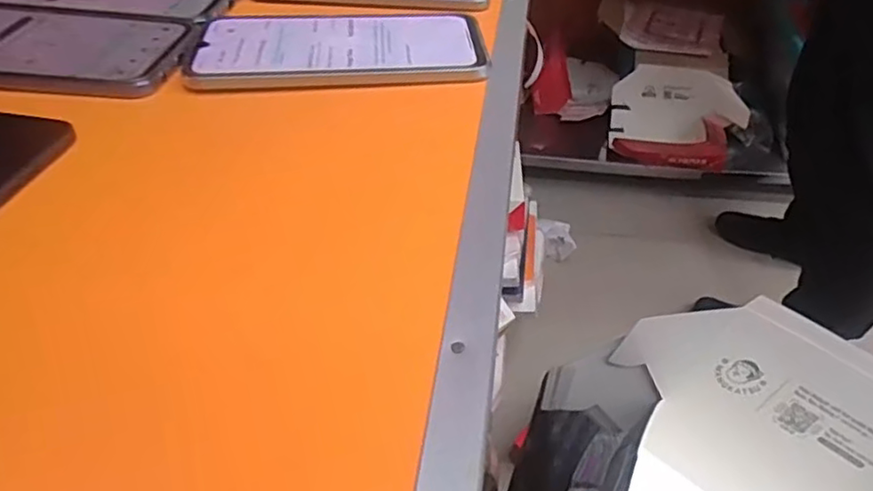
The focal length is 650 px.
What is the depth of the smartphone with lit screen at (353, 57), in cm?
39.7
